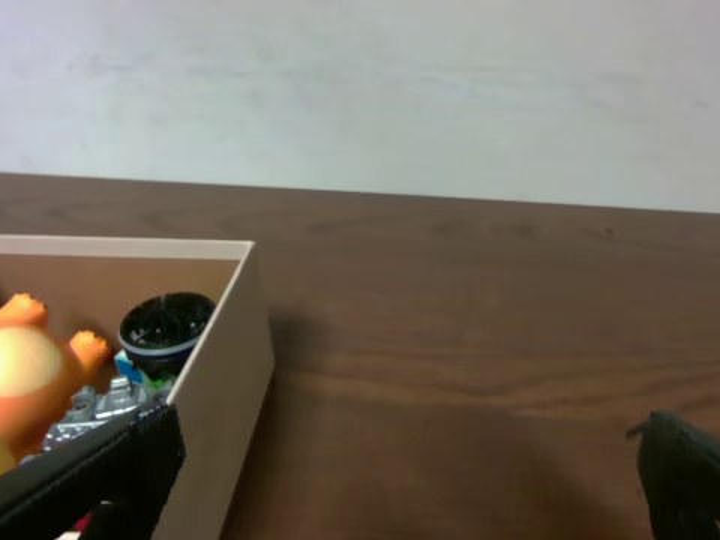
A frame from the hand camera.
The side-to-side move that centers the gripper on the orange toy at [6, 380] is 19.9 centimetres left.
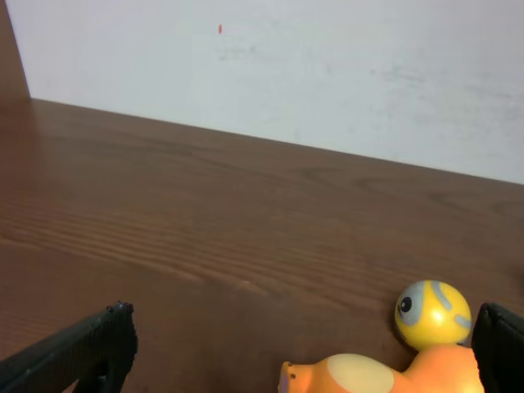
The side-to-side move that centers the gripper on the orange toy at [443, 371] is 8.8 centimetres right.
